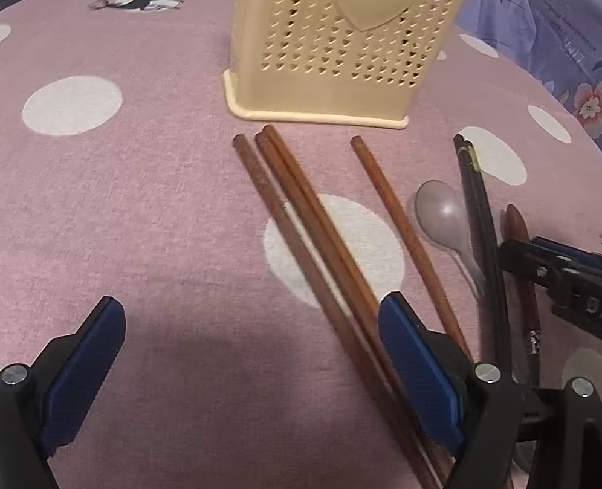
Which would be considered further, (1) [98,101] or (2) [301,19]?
(1) [98,101]

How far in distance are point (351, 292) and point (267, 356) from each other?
4.6 centimetres

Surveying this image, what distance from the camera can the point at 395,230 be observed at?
0.195 metres

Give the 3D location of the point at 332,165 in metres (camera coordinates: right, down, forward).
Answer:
(0.019, -0.045, 0.212)

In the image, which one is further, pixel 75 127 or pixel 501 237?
pixel 501 237

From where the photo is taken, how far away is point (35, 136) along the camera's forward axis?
170 millimetres

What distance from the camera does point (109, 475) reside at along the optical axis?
9.7cm

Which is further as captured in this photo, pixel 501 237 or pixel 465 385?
pixel 501 237

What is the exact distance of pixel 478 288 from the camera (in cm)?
18.5

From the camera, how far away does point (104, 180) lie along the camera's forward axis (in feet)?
0.547

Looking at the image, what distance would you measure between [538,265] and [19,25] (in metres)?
0.469

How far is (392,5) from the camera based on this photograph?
17.0 centimetres

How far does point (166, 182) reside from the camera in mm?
176

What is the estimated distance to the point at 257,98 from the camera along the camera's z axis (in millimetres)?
211

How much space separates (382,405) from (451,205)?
0.115m

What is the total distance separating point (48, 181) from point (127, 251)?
2.56 inches

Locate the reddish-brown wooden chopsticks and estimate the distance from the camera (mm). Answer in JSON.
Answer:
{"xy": [312, 226], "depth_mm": 177}

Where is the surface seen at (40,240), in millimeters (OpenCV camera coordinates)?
(-116, 1, 138)
